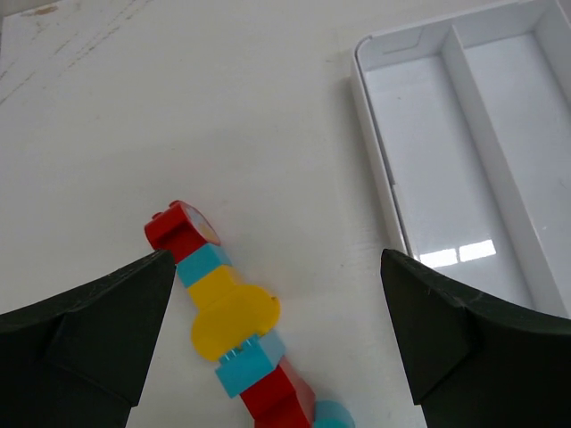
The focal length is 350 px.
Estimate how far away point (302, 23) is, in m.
0.343
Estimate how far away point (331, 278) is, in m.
0.274
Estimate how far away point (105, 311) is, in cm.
9.8
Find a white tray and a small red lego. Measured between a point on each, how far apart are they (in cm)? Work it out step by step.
White tray: at (462, 95), depth: about 28.5 cm
Small red lego: at (179, 229), depth: about 24.6 cm
Difference across the image: about 24.6 cm
Depth difference = 28.5 - 24.6 = 3.9 cm
Straight-line distance = sqrt(difference across the image^2 + depth difference^2) = sqrt(24.6^2 + 3.9^2) = 24.9 cm
